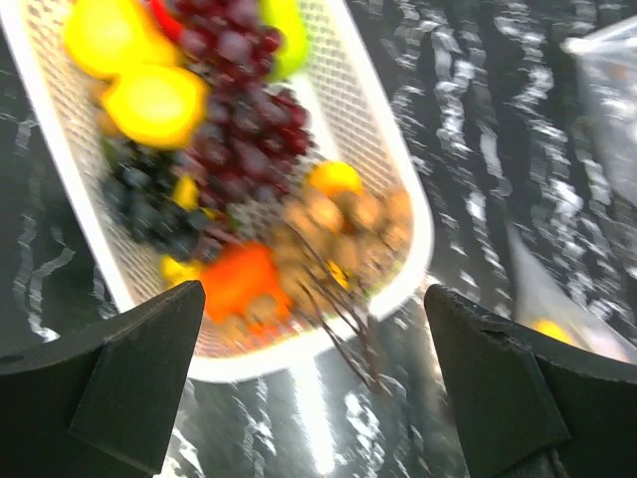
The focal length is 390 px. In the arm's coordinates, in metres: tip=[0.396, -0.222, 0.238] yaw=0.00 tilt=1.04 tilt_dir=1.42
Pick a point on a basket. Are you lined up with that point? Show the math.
Basket: pixel (354, 129)
Spot straight below the gripper: (269, 297)
Error right in the picture ~ 0.076 m
Error up in the picture ~ 0.153 m
Picture right, in the arm's axes = (cos(yaw), sin(yaw)) = (cos(0.00), sin(0.00)) = (1.000, 0.000)
Picture up, in the arm's axes = (-sin(yaw), cos(yaw)) = (0.000, 1.000)
Move = error right * picture right + error up * picture up = 0.076 * (1.000, 0.000) + 0.153 * (0.000, 1.000) = (0.076, 0.153) m
New position = tip + move = (0.396, -0.222) + (0.076, 0.153) = (0.472, -0.069) m
Distance to move = sqrt(0.076**2 + 0.153**2) = 0.171 m
Lined up (within 0.02 m)? 0.171 >= 0.02, so no
